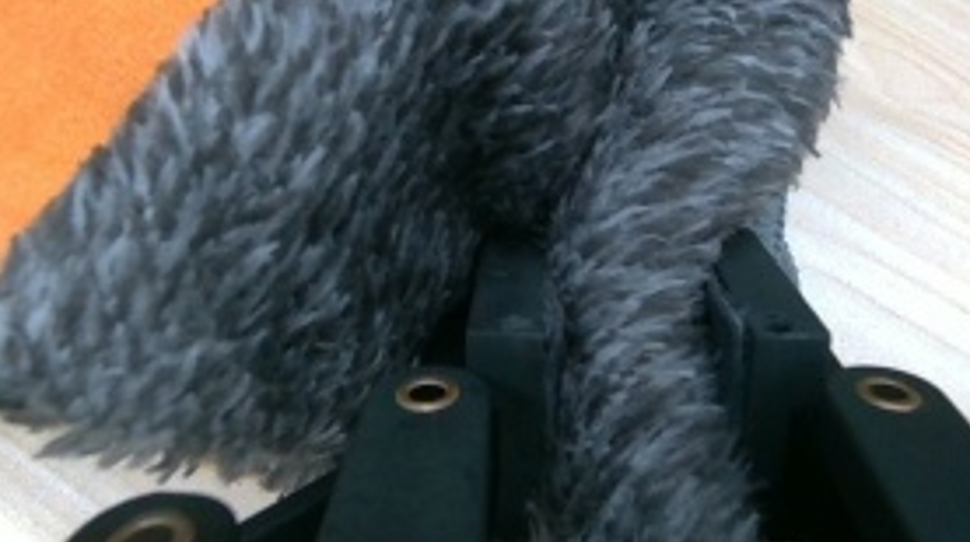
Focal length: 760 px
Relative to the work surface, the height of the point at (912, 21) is 0 in.
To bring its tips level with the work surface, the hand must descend 3 in.
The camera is 7 in above the work surface.
